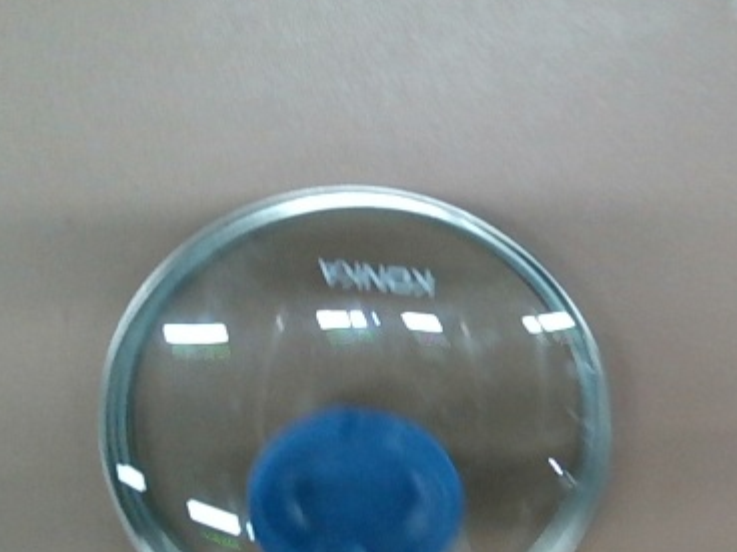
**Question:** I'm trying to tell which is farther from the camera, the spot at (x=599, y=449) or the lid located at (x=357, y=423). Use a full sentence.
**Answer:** Seen from the camera, of the spot at (x=599, y=449) and the lid located at (x=357, y=423) the further one is the spot at (x=599, y=449).

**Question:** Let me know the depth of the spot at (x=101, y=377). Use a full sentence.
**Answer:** In this image, the depth of the spot at (x=101, y=377) is roughly 272mm.

